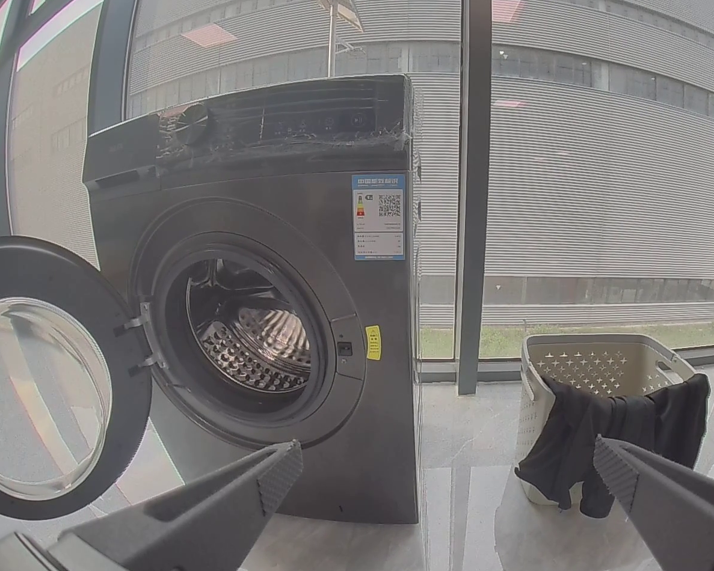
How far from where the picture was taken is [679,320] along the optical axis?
2.922 feet

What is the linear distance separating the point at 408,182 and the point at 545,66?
0.884m

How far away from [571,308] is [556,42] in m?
0.975

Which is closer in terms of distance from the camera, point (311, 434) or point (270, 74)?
point (311, 434)

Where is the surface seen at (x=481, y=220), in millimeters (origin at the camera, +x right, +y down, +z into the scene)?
(356, -192, 851)

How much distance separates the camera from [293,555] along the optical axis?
564 millimetres

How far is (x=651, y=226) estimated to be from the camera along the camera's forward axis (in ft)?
2.714

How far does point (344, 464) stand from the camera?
55.1cm

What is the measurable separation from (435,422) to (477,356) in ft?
0.868

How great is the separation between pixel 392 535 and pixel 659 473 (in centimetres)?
73.7

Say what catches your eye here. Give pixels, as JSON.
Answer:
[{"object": "drum", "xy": [248, 339]}]

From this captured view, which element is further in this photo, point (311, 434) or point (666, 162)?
point (666, 162)

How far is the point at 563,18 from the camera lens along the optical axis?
0.687 meters

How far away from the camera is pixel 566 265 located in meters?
0.963

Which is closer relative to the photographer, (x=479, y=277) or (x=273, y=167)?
(x=273, y=167)

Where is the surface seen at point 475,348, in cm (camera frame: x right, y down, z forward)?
(39.1, 21.7, 98.6)

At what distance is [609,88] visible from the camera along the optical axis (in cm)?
73.0

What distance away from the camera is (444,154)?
3.048ft
